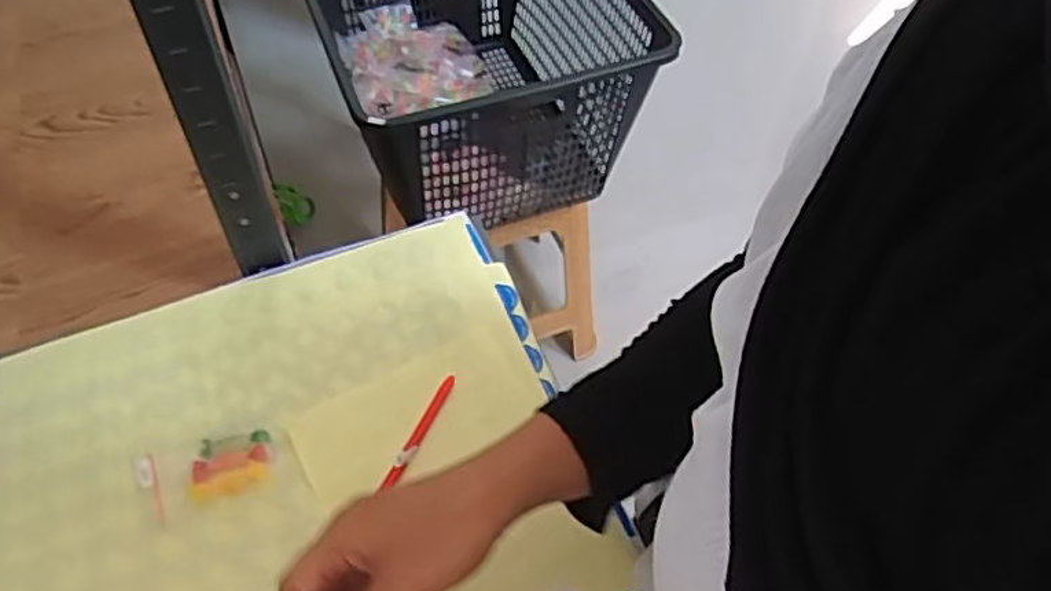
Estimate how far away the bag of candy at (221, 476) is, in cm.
52.1
